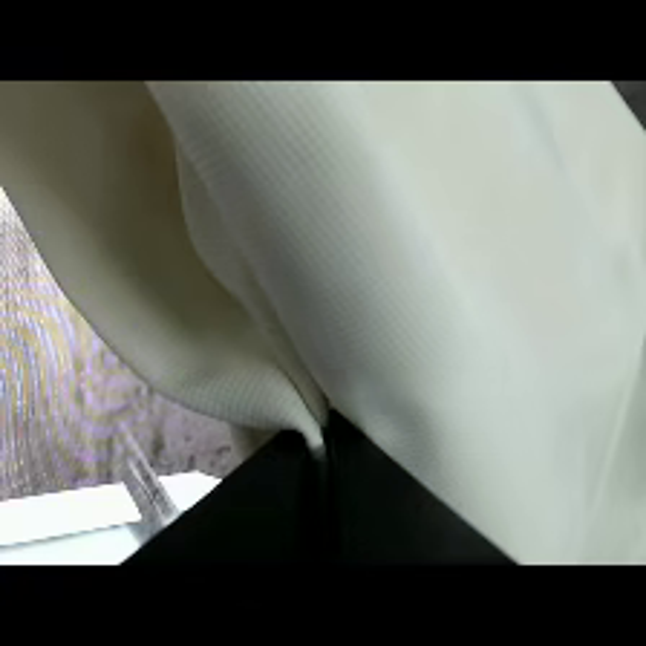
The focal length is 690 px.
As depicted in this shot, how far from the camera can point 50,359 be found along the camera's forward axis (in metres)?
0.195

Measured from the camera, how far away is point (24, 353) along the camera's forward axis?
0.629 ft

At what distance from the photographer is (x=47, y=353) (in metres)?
0.195

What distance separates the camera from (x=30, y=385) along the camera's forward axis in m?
0.195

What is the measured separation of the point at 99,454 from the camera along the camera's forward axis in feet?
0.695

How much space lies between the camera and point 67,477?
209 millimetres

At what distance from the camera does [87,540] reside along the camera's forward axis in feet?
0.724

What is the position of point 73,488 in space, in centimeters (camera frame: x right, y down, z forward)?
(-6.9, 4.7, 21.1)

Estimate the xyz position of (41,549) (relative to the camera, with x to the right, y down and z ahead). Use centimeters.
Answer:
(-8.0, 6.7, 21.4)

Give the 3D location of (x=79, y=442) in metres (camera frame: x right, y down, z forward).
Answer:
(-0.066, 0.033, 0.207)

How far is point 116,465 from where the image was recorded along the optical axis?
0.216 m

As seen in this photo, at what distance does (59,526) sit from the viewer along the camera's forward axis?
8.37 inches
